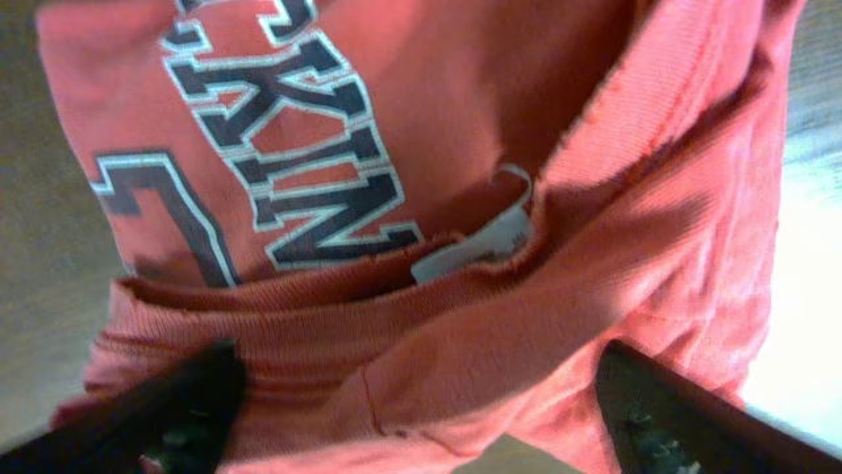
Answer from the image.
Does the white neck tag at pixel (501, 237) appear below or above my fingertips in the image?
above
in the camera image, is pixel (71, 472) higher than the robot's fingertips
no
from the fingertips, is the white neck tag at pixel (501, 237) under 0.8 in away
no
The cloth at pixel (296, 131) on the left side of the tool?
yes
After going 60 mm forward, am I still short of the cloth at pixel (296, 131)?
no
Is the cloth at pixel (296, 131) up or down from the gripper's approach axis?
up
